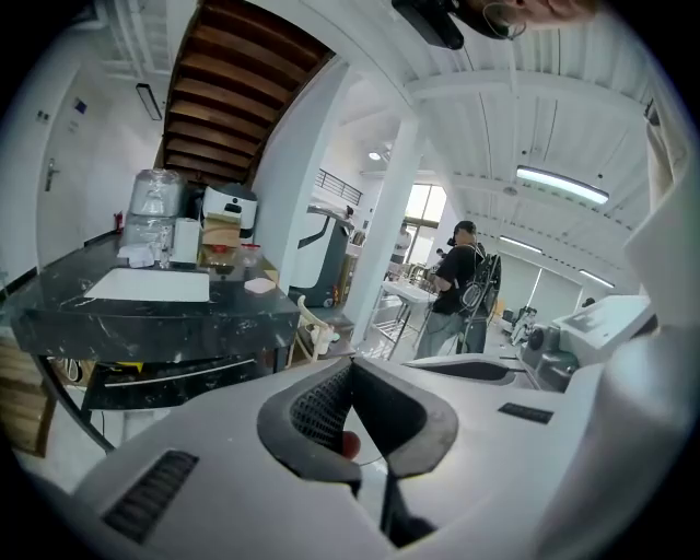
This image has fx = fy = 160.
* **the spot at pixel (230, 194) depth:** 1.31 m
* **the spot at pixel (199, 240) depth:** 1.12 m
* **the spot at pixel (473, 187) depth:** 2.33 m
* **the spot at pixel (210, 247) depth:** 1.18 m
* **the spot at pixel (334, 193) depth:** 6.92 m
